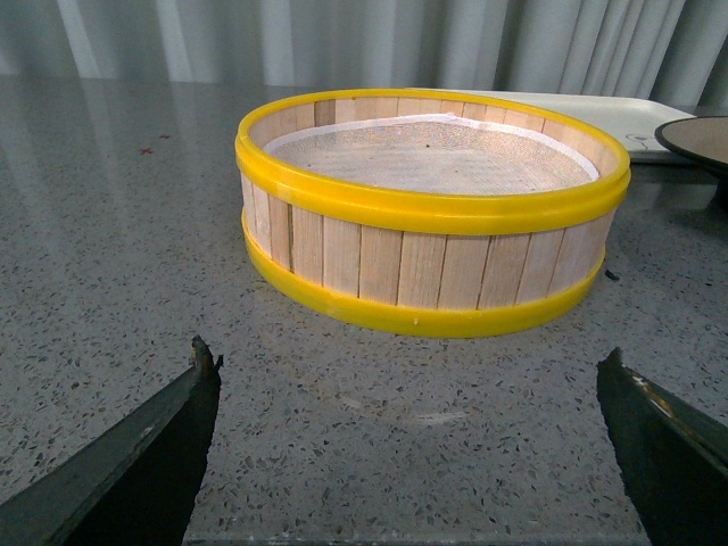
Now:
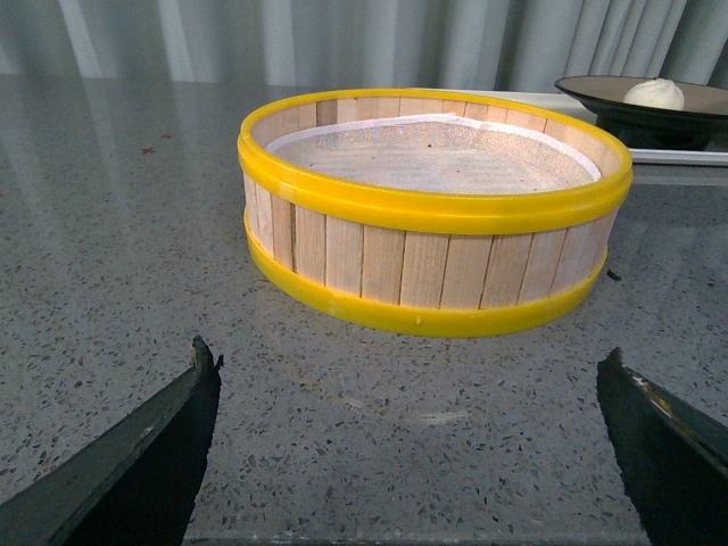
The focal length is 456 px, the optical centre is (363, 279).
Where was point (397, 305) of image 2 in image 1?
[394, 306]
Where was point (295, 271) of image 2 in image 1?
[292, 271]
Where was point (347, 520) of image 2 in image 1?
[344, 521]
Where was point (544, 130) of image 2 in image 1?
[542, 130]
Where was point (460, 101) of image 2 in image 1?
[458, 101]
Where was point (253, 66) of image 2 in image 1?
[251, 66]
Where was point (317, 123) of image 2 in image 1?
[315, 123]
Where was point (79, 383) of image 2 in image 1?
[75, 385]
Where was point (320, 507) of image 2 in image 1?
[317, 509]
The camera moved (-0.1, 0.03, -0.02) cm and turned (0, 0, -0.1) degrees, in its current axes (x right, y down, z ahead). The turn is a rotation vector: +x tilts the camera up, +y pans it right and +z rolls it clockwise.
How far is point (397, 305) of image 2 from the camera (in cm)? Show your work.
Same point in image 1: (394, 306)
Lens distortion: small
Without the rotation = (394, 306) rotated by (0, 0, 0.1) degrees = (394, 306)
Disparity in x = 394 - 397 = -3 px, too small to triangulate
Depth by eye ~ 19.4 cm
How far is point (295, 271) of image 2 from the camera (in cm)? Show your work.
Same point in image 1: (292, 271)
Lens distortion: small
Without the rotation = (292, 271) rotated by (0, 0, 0.1) degrees = (292, 271)
Disparity in x = 292 - 295 = -3 px, too small to triangulate
Depth by eye ~ 21.3 cm
